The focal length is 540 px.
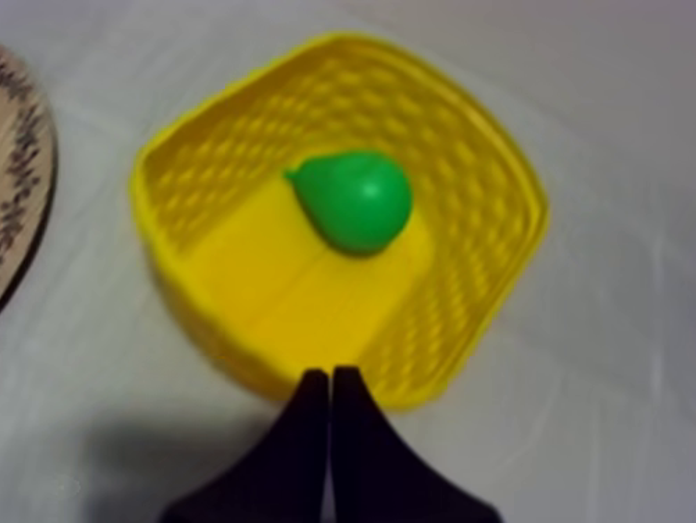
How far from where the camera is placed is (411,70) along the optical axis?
0.324 meters

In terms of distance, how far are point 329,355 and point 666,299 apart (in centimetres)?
34.2

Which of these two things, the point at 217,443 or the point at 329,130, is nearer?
the point at 217,443

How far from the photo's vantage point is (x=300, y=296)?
1.115 feet

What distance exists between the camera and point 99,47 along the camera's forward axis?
37.6 cm

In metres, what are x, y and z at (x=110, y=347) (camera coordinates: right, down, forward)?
(-0.138, 0.050, 0.290)

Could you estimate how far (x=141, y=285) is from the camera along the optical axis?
31.2cm

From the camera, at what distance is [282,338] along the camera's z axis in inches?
12.79

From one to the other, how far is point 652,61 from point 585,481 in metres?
0.376

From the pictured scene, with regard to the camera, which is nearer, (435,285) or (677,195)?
(435,285)

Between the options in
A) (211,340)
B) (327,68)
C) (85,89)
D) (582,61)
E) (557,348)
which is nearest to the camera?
(211,340)

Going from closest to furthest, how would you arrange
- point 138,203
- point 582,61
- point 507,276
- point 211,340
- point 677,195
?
point 138,203 → point 211,340 → point 507,276 → point 582,61 → point 677,195

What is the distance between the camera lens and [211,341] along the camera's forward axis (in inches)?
9.91

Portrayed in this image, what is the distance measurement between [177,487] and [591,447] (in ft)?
0.967

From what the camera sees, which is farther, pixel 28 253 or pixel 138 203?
pixel 28 253

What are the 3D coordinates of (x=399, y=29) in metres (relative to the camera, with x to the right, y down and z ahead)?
(0.049, -0.221, 0.482)

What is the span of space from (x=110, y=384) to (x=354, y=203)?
0.176 metres

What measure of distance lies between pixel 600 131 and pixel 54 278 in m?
0.508

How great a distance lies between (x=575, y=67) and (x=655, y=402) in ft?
1.036

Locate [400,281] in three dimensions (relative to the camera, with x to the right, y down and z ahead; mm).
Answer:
(36, 14, 367)

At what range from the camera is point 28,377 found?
265mm

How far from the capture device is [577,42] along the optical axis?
0.438 metres

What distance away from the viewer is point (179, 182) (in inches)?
10.93
